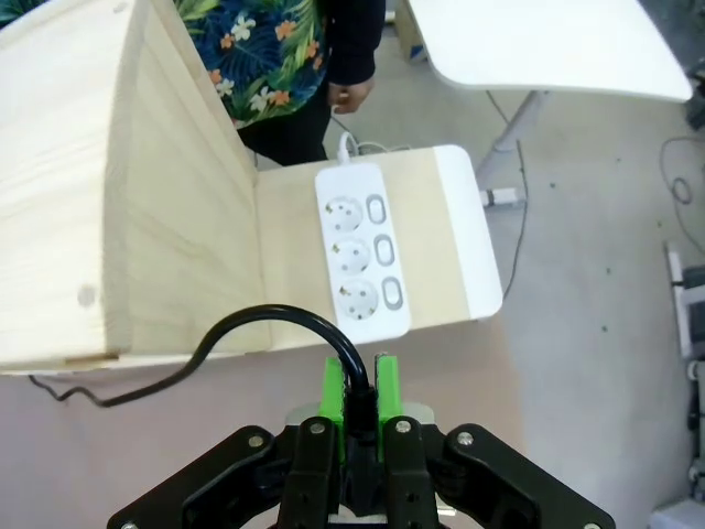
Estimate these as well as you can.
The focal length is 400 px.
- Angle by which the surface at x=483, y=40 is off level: 1 degree
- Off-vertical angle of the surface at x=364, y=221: 86 degrees
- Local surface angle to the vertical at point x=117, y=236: 0 degrees
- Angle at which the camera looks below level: 78 degrees
